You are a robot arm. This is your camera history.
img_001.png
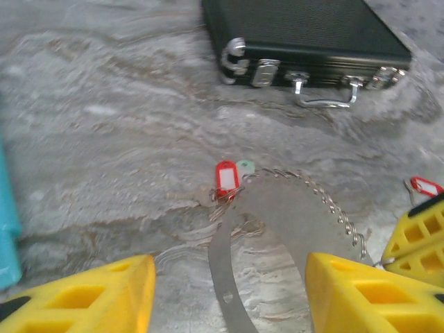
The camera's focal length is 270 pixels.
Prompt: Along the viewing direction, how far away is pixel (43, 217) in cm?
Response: It's about 23 cm away.

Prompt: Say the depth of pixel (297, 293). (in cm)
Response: Depth: 24 cm.

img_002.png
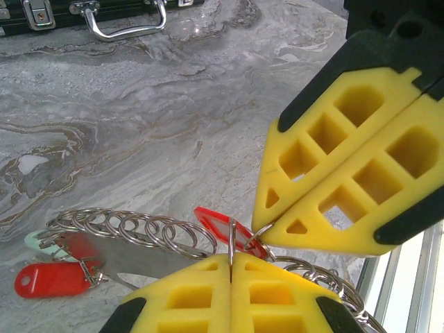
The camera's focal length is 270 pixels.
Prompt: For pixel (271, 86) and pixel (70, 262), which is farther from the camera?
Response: Pixel (271, 86) is deeper.

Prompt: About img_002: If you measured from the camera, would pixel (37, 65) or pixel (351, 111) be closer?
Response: Pixel (351, 111), I think.

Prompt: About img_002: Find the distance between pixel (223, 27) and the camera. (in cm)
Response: Its depth is about 42 cm.

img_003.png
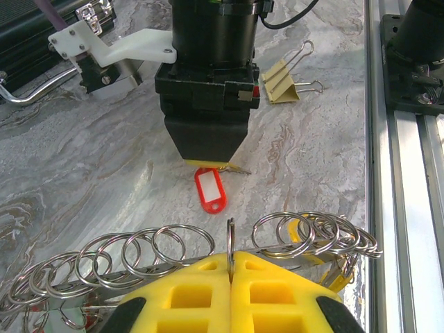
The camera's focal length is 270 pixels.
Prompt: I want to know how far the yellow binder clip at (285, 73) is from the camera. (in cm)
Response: Somewhere near 30 cm.

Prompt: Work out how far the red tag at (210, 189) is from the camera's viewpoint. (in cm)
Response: Roughly 24 cm.

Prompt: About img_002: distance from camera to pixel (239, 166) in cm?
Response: Pixel (239, 166) sits about 28 cm away.

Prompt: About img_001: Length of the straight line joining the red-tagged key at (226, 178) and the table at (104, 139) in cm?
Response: About 14 cm, straight-line.

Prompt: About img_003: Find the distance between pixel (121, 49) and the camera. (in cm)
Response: About 17 cm.

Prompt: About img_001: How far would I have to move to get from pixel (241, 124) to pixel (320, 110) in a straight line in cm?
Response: Just about 13 cm.

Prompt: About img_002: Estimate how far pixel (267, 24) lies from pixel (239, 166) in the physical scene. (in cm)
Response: They're about 30 cm apart.

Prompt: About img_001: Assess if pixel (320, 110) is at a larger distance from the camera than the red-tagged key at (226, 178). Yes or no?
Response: yes

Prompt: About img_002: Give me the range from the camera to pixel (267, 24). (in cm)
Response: 46 cm.

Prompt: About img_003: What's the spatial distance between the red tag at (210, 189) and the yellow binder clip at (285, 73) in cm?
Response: Just about 16 cm.

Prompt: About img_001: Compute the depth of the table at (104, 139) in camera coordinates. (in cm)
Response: It's 28 cm away.

